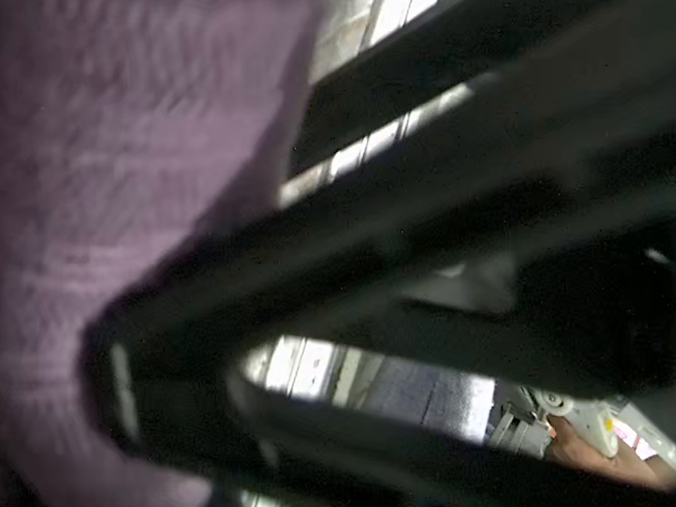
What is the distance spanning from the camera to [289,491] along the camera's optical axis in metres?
0.07

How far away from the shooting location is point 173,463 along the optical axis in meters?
0.07

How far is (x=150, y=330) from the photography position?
64mm

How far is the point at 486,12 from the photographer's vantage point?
0.09m

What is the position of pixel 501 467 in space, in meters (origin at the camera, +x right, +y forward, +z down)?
(0.014, 0.074, 0.018)

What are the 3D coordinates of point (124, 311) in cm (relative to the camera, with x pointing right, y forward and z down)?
(-2.3, 6.4, 0.6)

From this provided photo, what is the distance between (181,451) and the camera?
0.07m

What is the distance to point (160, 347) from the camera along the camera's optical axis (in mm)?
66

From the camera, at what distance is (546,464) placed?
0.07 m

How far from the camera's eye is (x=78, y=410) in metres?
0.07

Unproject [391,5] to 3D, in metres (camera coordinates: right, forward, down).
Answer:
(0.014, 0.164, -0.061)

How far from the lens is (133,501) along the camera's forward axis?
0.07 meters
